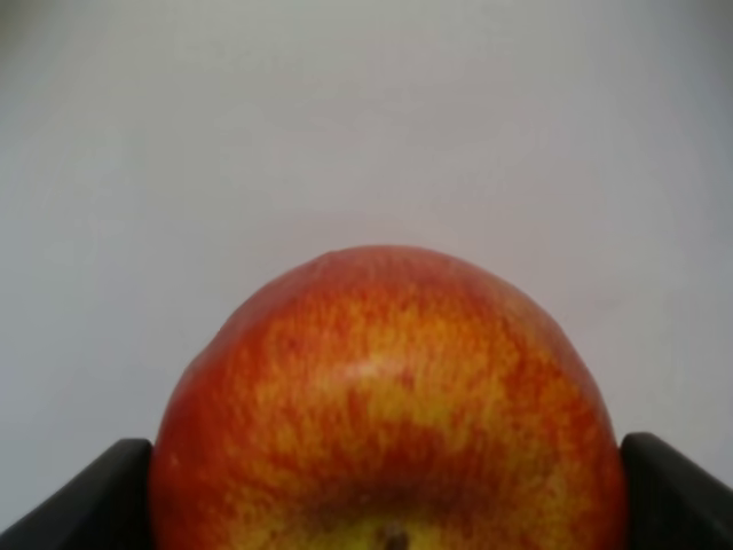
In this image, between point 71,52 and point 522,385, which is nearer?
point 522,385

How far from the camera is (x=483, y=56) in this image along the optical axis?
14.6cm

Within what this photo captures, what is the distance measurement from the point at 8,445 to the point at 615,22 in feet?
0.583

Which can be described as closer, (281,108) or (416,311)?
(416,311)

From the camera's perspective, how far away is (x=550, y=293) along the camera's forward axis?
0.520 ft

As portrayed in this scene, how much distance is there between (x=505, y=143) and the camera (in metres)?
0.150

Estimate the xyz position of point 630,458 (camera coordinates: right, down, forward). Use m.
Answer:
(0.041, 0.028, 0.109)

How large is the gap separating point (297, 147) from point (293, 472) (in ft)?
0.265

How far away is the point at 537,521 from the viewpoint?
0.323 feet

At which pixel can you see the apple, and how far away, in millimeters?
(388, 378), 95 millimeters

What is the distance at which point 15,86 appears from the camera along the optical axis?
15.8 cm

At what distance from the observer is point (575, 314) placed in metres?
0.159

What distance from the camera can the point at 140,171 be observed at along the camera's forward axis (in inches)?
6.30

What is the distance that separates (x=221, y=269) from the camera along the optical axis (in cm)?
16.4

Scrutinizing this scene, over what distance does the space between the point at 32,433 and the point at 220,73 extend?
0.105 m

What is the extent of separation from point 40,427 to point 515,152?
13.7 centimetres

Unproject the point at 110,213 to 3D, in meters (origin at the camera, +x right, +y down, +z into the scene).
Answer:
(-0.060, -0.015, 0.163)

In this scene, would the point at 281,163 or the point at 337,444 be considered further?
the point at 281,163
